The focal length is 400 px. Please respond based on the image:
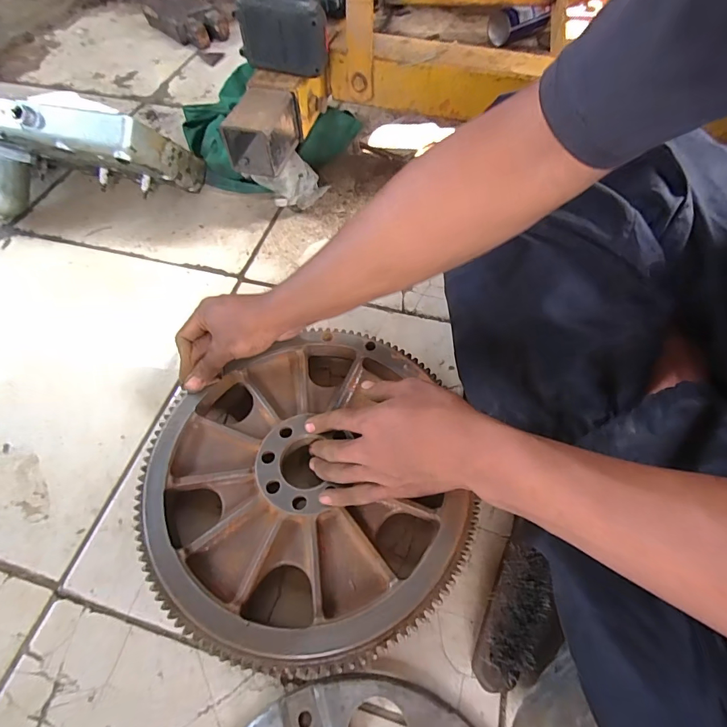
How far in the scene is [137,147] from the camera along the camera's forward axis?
1.721 ft

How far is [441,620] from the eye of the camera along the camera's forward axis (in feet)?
1.167

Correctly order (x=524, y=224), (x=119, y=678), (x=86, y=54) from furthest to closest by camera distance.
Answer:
(x=86, y=54) → (x=119, y=678) → (x=524, y=224)

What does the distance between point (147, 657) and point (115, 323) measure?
15.16 inches

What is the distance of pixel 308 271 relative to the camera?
1.175ft

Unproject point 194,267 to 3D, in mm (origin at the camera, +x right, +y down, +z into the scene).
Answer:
(-248, -141, 593)

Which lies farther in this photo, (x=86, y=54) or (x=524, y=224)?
(x=86, y=54)

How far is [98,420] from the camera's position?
1.512ft

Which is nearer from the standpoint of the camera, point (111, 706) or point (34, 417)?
point (111, 706)

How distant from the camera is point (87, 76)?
2.916 feet

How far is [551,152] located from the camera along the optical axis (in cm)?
25.4

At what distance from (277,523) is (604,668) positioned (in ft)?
0.835

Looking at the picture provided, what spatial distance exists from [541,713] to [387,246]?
0.338 m

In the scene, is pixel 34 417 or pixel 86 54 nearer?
pixel 34 417

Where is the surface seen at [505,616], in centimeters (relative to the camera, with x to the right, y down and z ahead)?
(11.3, 20.1, 32.2)

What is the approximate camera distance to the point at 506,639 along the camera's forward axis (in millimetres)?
311

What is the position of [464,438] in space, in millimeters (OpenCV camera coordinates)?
(72, 54, 289)

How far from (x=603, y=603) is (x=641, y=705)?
0.161 ft

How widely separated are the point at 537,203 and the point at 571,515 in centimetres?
20.6

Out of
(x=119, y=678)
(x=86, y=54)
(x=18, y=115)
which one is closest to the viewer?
(x=119, y=678)

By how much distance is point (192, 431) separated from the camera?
0.410m

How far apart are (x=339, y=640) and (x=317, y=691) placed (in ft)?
0.185

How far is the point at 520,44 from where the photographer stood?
93.5 centimetres
